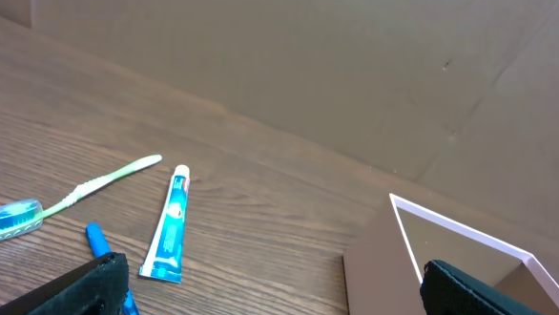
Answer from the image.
**Tell me how far into the scene the blue razor at (132, 313) sits, measured from the camera. Report lengths in meters.**
0.209

**Tell me how far into the scene the green toothbrush at (72, 193) sits, measured from the camera. Report lengths in meters.**
0.283

**Tell me how far into the scene the surface at (397, 6) sits, measured from the camera. Report lengths in meters.**
0.505

**Tell me how far into the scene the toothpaste tube at (170, 224) sits, measured from the camera. Report lengths in meters.**
0.286

**Tell me how far into the scene the surface at (155, 227) sits, measured from the camera. Report lengths in meters.**
0.297

**Tell me how far into the scene the surface at (153, 257) sits, measured from the camera. Report lengths in meters.**
0.258

**depth of the surface at (506, 267)
Report lengths in meters.**
0.360

